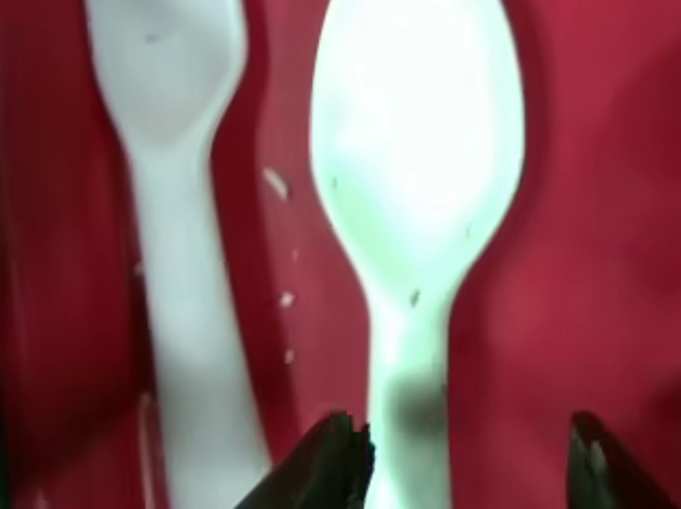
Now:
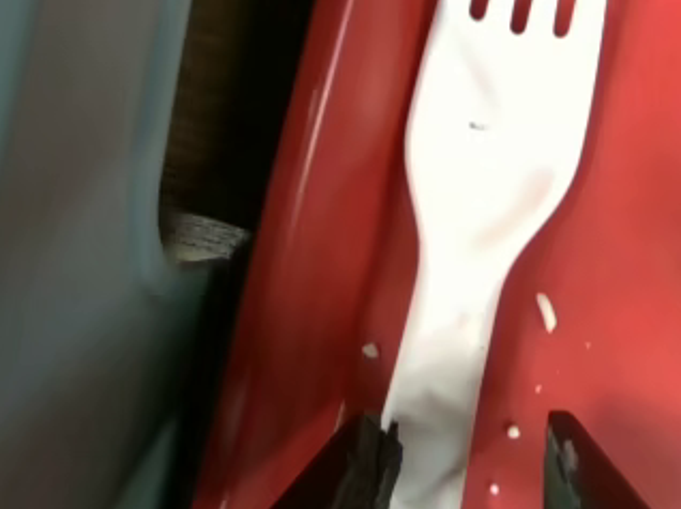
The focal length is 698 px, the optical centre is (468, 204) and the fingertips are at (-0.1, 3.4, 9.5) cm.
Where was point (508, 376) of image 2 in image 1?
[264, 248]
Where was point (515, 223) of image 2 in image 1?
[204, 106]
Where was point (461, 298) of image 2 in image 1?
[183, 189]
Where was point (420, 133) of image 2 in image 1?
[106, 65]
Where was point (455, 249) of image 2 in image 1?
[162, 151]
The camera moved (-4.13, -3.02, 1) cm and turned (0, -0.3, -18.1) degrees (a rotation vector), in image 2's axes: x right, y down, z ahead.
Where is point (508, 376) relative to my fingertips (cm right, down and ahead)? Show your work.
Match in image 1: (264, 248)
Lens distortion: small
Corrected for the turn = (264, 248) rotated by (0, 0.3, 18.1) degrees = (264, 183)
Shift in x = 264 − 508 = -244 px
Pixels from centre = 264 − 468 = -204 px
Depth = (focal length × move right − pixels from centre × move ahead) / shift = (698 × (-4.13) − (-204) × 1) / (-244) = (-2882.74 − (-204)) / (-244) = -2678.74 / (-244) = 11.0 cm
Right of the camera = (x − centre x) × depth / focal length = (508 − 468) × 11.0 / 698 = 0.6 cm
Down from the camera = (y − centre y) × depth / focal length = (376 − 204) × 11.0 / 698 = 2.7 cm
From the fingertips = (right, down, depth) − fingertips = (0.6, 2.7, 11.0) − (-0.1, 3.4, 9.5) = (0.7, -0.7, 1.5) cm
Is that point where the fingertips would close? no
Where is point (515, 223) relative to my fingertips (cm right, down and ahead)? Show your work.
Match in image 1: (204, 106)
Lens distortion: small
Corrected for the turn = (204, 106) rotated by (0, 0.3, 18.1) degrees = (252, 30)
Shift in x = 252 − 515 = -263 px
Pixels from centre = 252 − 468 = -216 px
Depth = (focal length × move right − pixels from centre × move ahead) / shift = (698 × (-4.13) − (-216) × 1) / (-263) = (-2882.74 − (-216)) / (-263) = -2666.74 / (-263) = 10.1 cm
Right of the camera = (x − centre x) × depth / focal length = (515 − 468) × 10.1 / 698 = 0.7 cm
Down from the camera = (y − centre y) × depth / focal length = (223 − 204) × 10.1 / 698 = 0.3 cm
From the fingertips = (right, down, depth) − fingertips = (0.7, 0.3, 10.1) − (-0.1, 3.4, 9.5) = (0.8, -3.1, 0.6) cm
Is that point where the fingertips would close? no
